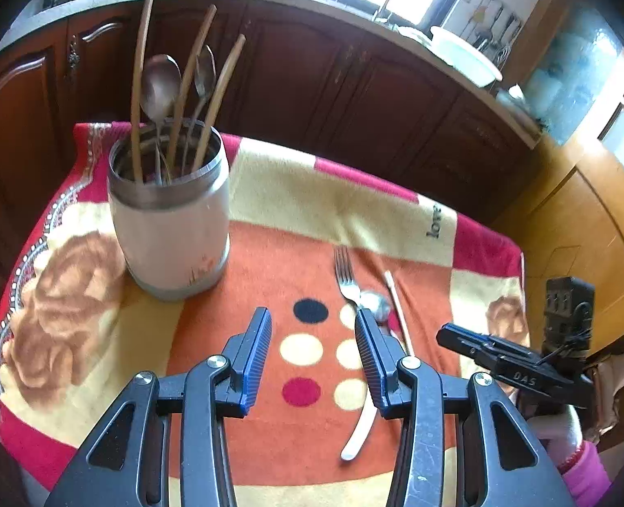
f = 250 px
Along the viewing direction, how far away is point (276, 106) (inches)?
32.9 in.
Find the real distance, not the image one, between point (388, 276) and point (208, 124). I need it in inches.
10.2 in.
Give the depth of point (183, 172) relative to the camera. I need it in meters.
0.173 m.
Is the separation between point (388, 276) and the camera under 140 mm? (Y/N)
N.
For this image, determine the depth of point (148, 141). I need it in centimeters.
14.7 cm.
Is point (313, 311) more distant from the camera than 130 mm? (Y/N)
Y.
